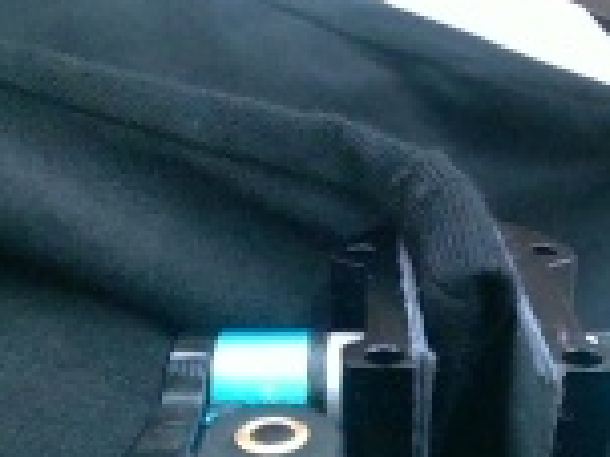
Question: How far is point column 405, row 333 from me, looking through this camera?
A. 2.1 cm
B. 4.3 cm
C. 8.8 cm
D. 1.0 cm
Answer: C

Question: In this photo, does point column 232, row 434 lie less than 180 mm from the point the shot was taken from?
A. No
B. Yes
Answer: B

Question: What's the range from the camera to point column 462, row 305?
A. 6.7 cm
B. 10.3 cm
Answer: B

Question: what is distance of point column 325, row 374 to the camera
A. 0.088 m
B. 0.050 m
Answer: A

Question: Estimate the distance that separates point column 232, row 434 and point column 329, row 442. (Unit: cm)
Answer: 0.8 cm

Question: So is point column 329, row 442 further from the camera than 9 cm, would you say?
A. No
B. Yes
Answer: A

